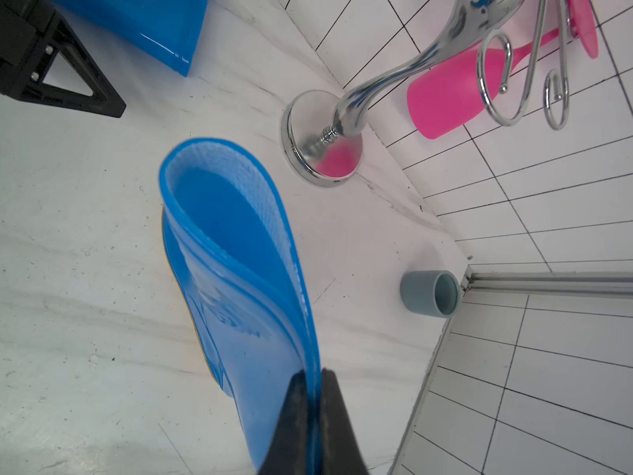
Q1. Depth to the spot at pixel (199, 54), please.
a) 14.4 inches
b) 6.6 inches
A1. a

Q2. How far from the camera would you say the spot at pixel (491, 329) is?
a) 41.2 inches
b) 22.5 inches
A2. b

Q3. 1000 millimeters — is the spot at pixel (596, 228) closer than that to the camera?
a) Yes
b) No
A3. a

